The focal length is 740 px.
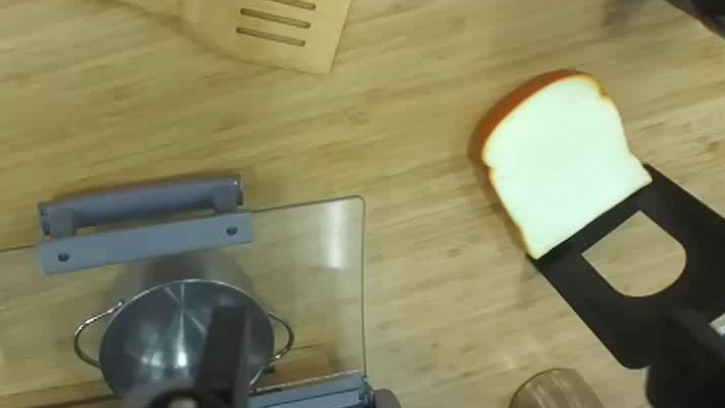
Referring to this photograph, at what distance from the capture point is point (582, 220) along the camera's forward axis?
0.586 m

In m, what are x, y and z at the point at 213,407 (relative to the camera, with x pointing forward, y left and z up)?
(0.112, 0.023, -0.031)

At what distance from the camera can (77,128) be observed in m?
0.469

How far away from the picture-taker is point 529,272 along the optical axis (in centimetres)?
65.1

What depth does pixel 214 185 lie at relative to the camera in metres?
0.490

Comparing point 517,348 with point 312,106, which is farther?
point 517,348

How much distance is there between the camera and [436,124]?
54.4 cm

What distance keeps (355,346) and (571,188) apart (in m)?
0.219

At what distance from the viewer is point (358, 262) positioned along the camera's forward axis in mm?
587

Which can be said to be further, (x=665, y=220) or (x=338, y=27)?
(x=665, y=220)

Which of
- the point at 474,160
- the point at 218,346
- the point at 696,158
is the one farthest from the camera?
the point at 696,158

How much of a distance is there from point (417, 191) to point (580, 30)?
16.1 centimetres

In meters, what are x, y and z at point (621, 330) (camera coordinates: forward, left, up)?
(0.518, -0.177, -0.088)

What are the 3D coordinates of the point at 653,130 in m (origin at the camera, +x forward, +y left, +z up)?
(0.614, -0.232, 0.058)

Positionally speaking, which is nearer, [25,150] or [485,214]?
[25,150]

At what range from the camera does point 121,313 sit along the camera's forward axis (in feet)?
1.651

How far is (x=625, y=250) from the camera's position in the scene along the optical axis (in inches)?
26.80

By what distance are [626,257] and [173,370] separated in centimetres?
41.3

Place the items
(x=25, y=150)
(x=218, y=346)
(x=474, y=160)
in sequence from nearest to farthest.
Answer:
(x=218, y=346)
(x=25, y=150)
(x=474, y=160)

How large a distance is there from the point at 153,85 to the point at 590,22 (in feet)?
1.007

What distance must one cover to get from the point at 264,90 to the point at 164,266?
137 millimetres

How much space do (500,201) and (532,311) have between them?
0.521 ft

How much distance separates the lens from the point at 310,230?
0.557 meters
